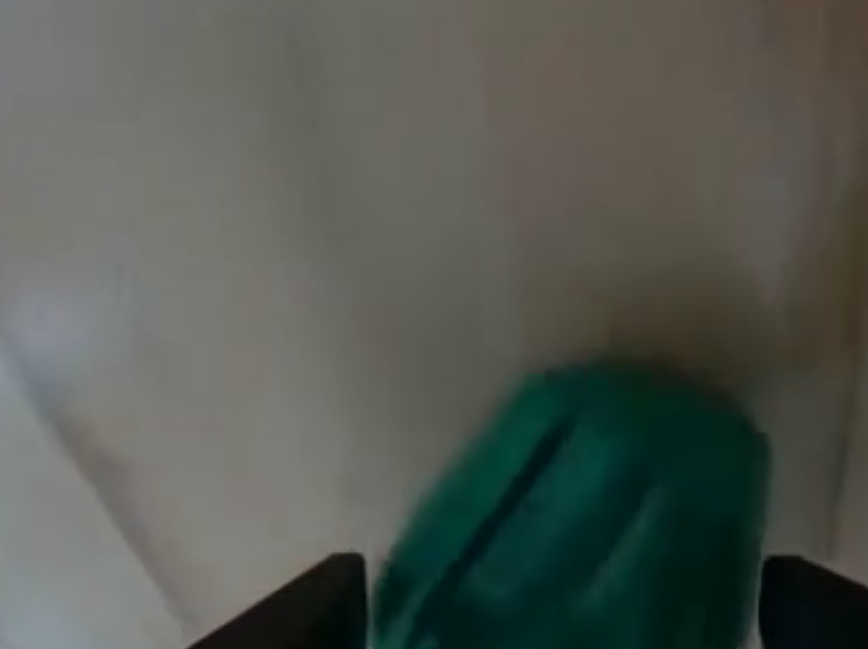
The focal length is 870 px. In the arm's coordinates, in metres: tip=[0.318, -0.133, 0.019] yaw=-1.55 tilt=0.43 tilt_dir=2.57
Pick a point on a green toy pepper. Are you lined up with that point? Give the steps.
Green toy pepper: pixel (567, 604)
Going straight down, the gripper lands at: (567, 600)
Error right in the image ≈ 0.000 m
Error up in the image ≈ -0.002 m
Image right, in the arm's axes = (cos(yaw), sin(yaw)) = (cos(-1.55), sin(-1.55)) = (0.021, -1.000)
Image up, in the arm's axes = (-sin(yaw), cos(yaw)) = (1.000, 0.021)
Move = error right × image right + error up × image up = 0.000 × (0.021, -1.000) + (-0.002) × (1.000, 0.021) = (-0.002, 0.000) m
Target = tip + move = (0.318, -0.133) + (-0.002, 0.000) = (0.316, -0.133) m
Length of the move = √((-0.002)² + 0.000²) = 0.002 m
Lined up (within 0.02 m)? 0.002 < 0.02, so yes
